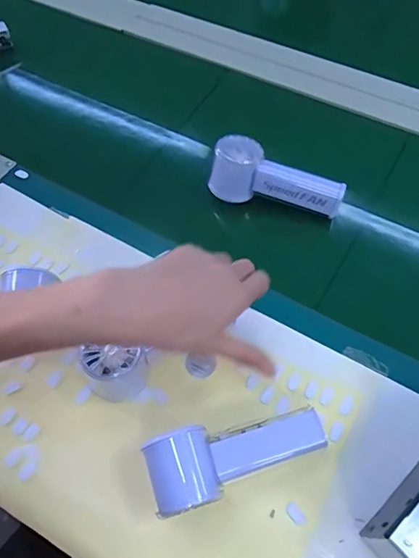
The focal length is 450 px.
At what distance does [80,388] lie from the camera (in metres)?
0.429

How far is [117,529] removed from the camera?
38.2 centimetres

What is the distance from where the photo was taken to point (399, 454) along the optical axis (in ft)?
1.273

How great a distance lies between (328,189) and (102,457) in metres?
0.363

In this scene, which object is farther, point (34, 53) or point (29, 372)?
point (34, 53)

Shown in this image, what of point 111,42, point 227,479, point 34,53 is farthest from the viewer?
point 111,42

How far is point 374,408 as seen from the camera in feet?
1.335

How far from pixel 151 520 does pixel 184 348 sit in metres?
0.172

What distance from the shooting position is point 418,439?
390 millimetres

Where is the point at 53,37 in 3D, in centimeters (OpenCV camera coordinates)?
(-27.8, -43.0, 79.6)

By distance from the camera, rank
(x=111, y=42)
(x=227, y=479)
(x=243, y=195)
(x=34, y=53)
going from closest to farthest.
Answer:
(x=227, y=479), (x=243, y=195), (x=34, y=53), (x=111, y=42)

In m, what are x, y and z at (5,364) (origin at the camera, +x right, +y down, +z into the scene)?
(-0.203, 0.086, 0.445)

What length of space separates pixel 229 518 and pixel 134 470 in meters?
0.092

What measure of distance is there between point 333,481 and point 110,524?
194mm

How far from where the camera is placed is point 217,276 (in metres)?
0.334

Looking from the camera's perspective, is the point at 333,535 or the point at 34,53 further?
the point at 34,53

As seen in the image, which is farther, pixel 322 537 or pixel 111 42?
pixel 111 42

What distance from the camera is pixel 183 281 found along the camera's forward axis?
31.8cm

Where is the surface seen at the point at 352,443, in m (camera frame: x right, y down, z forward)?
(0.127, 0.146, 0.396)

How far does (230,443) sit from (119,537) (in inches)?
4.97

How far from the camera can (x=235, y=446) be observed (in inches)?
14.57

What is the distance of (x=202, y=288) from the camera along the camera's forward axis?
32.3 cm

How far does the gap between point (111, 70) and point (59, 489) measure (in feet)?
2.715
